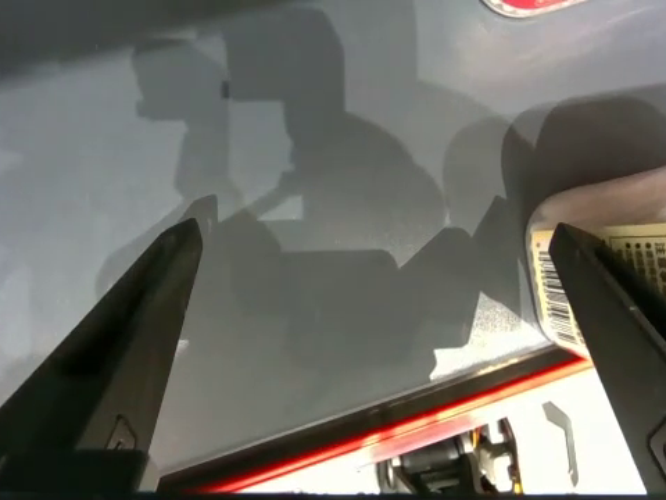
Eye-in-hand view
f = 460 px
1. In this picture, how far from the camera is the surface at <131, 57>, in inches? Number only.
6.0
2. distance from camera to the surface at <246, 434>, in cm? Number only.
15.1
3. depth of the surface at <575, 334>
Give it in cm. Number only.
13.9
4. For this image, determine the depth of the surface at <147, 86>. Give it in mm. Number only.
154
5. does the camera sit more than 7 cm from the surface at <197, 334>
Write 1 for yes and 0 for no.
1
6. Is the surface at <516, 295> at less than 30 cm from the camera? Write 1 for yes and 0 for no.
1
